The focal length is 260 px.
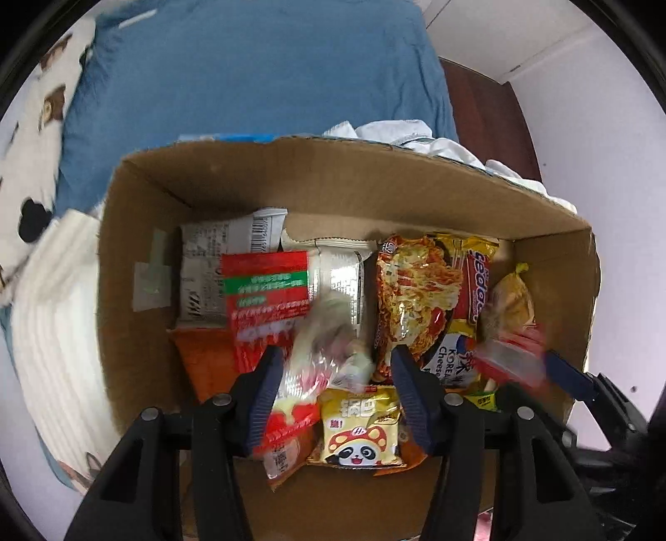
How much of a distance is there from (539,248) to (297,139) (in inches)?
9.08

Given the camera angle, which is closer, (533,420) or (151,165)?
(533,420)

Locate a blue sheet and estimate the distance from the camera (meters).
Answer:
[249, 75], 0.450 meters

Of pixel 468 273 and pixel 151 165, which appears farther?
pixel 468 273

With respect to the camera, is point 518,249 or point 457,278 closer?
point 457,278

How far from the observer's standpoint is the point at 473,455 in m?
0.049

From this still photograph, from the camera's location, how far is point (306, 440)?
17.6 cm

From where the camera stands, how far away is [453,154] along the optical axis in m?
0.279

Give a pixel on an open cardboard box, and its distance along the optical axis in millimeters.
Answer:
(333,175), 120 millimeters

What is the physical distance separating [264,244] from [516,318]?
206 millimetres

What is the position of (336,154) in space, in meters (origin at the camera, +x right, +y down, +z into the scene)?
(0.001, -0.054, 0.099)

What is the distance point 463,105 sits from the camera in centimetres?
108.0

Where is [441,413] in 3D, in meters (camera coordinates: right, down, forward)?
(0.035, 0.043, 0.070)

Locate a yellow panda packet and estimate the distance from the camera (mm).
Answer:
(359, 428), 167 mm

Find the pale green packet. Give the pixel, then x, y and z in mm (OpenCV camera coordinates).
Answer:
(328, 341), at (-4, 36, 155)

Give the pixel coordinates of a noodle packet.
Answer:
(416, 291)

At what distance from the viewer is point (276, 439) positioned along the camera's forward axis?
143mm

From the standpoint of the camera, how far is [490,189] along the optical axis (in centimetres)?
11.2

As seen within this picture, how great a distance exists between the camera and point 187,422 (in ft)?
0.210

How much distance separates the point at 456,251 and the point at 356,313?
86 millimetres

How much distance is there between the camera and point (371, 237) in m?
0.198

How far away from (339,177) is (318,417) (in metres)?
0.158

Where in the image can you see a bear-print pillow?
[33,124]
